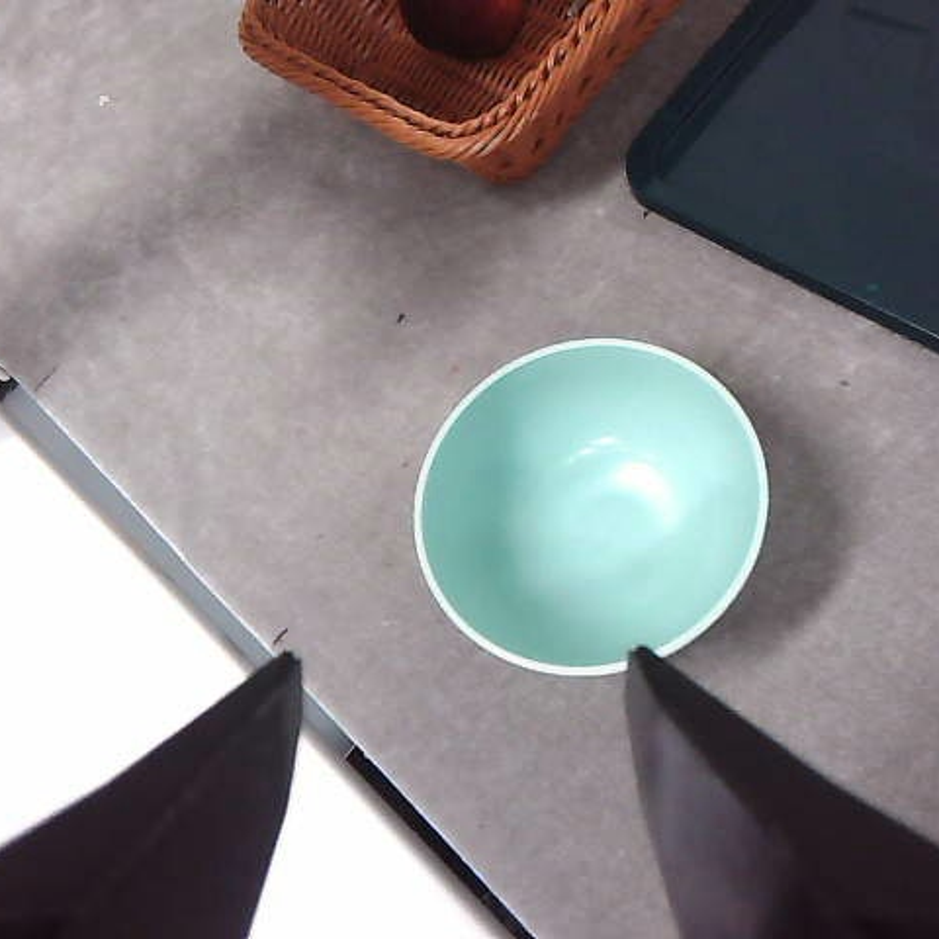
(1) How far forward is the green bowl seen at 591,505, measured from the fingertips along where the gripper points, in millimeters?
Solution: Approximately 219 millimeters.
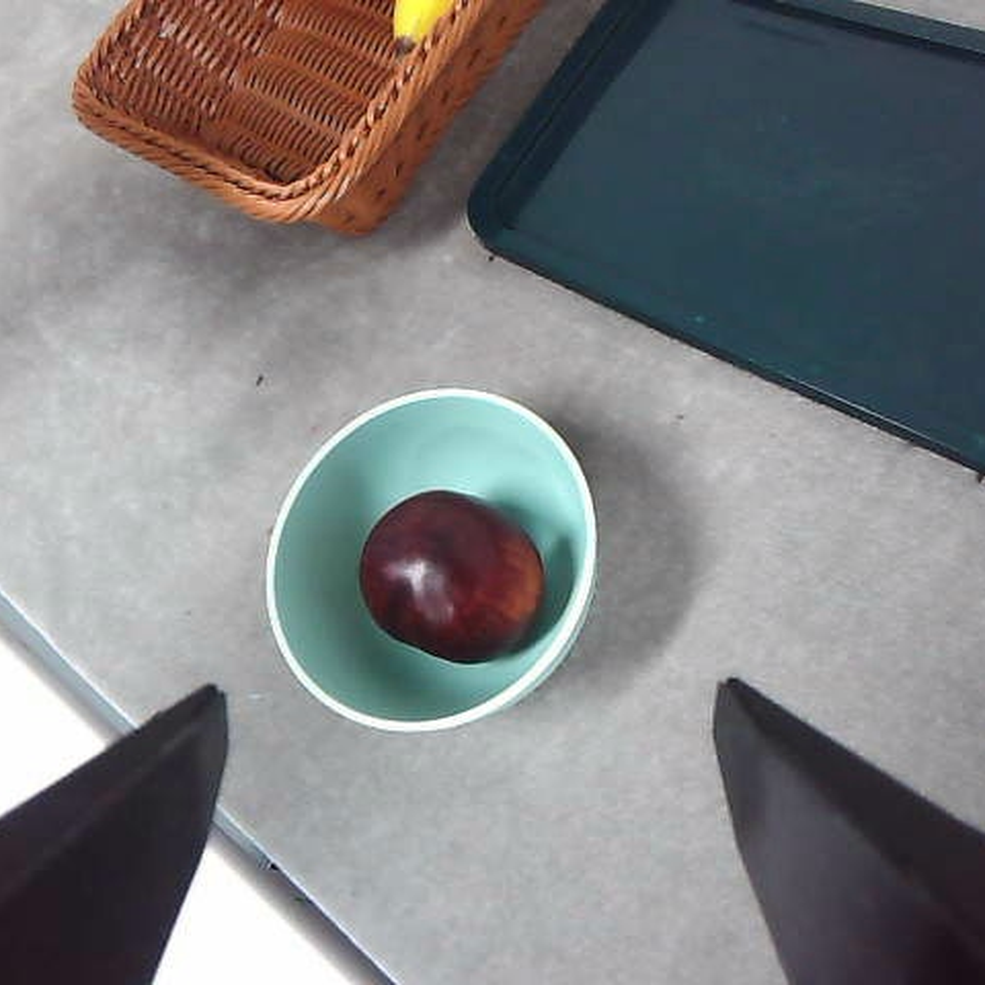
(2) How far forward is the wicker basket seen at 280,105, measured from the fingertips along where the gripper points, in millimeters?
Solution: Approximately 421 millimeters.
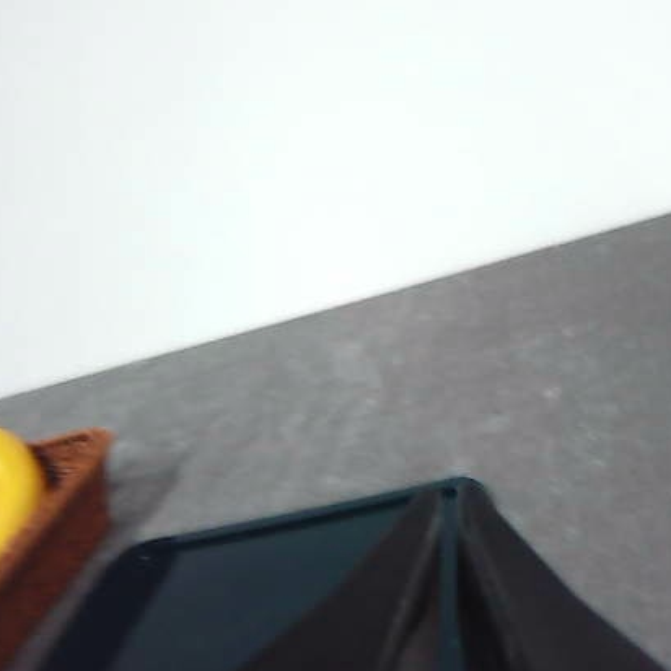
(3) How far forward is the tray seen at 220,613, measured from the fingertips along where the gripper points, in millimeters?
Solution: Approximately 231 millimeters.
